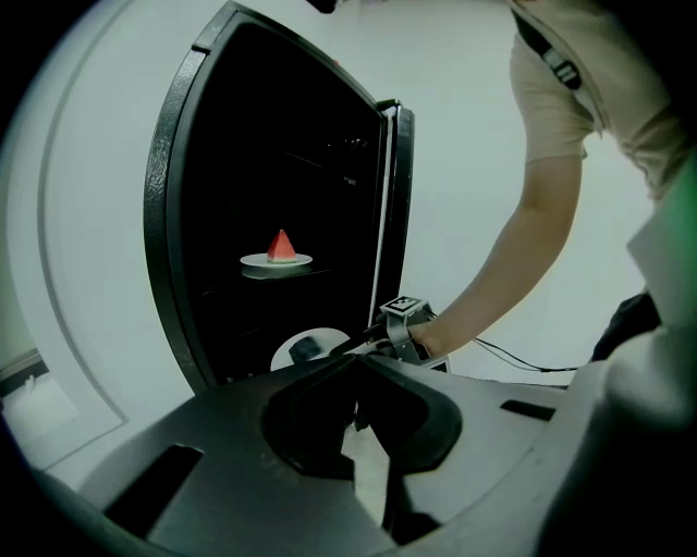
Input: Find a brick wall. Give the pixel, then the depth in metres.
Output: can't see any brick wall
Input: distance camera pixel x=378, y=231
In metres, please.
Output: 0.358 m
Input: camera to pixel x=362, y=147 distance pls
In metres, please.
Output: 0.294 m
